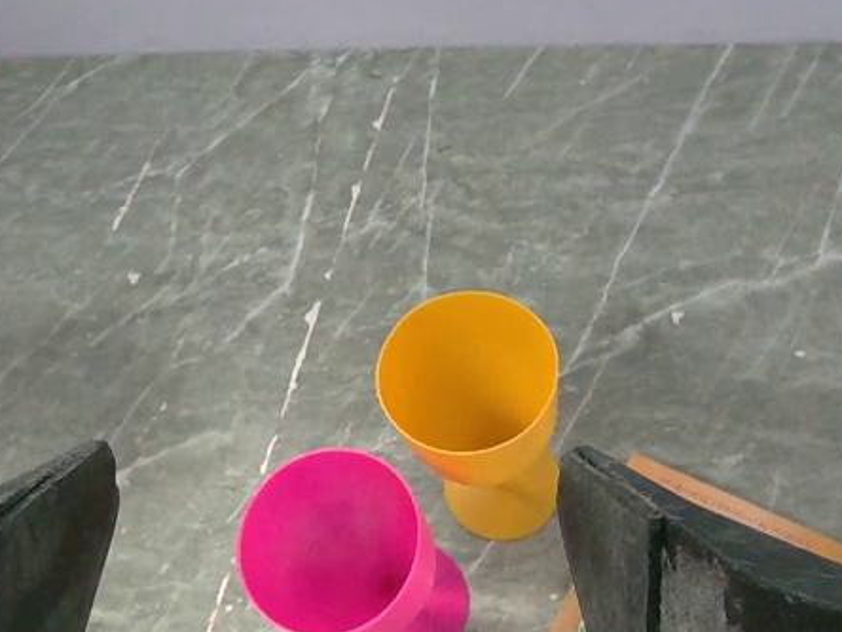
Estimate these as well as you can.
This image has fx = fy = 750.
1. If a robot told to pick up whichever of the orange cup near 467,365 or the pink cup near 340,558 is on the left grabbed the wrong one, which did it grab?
the orange cup
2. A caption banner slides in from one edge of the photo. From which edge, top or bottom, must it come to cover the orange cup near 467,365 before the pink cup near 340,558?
top
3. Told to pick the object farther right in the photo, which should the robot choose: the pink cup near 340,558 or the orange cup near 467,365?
the orange cup
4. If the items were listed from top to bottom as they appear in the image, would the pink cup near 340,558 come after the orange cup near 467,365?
yes
